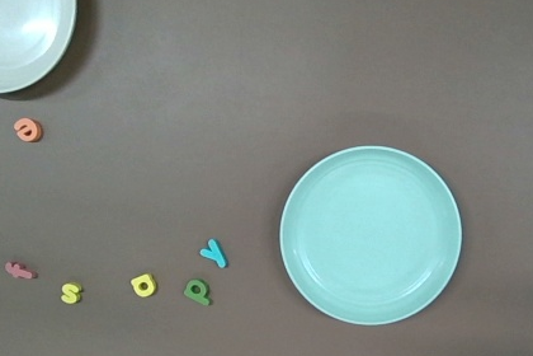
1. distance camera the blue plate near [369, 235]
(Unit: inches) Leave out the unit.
22.1
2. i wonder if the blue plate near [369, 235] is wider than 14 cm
Yes
